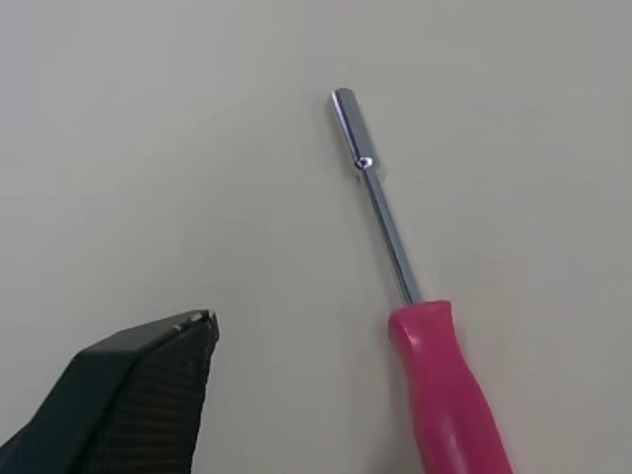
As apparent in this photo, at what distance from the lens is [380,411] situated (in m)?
0.154

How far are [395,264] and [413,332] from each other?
0.027 metres

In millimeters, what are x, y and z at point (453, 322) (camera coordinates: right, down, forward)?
(36, 22, 167)

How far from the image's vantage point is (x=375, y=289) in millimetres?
173

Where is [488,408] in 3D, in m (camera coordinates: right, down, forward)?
(0.040, 0.040, 0.145)

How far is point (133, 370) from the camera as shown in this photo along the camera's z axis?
0.236ft

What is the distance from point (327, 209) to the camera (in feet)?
0.618

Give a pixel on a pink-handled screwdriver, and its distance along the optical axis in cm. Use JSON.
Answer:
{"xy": [463, 458], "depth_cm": 13.6}

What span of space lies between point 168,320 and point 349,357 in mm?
75

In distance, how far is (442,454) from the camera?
138 mm

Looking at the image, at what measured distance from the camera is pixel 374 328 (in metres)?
0.166

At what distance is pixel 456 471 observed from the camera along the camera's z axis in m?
0.135

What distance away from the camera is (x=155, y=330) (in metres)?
0.087
